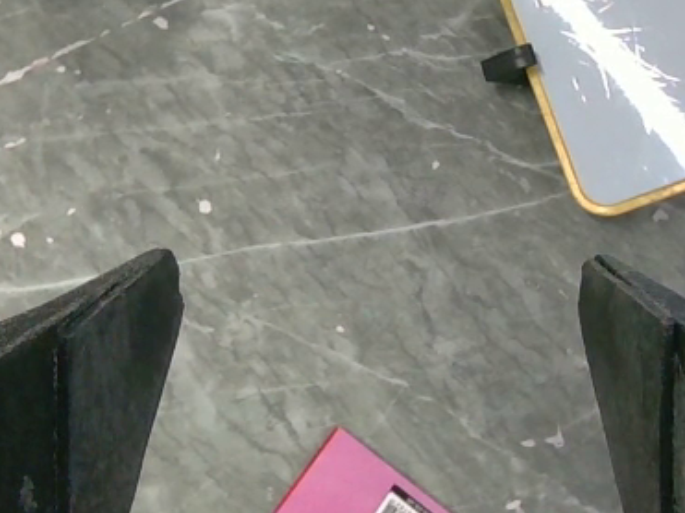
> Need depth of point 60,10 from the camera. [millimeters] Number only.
410
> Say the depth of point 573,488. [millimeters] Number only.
391
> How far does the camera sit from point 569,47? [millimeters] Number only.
393
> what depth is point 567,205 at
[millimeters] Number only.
418
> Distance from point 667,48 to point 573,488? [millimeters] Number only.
242
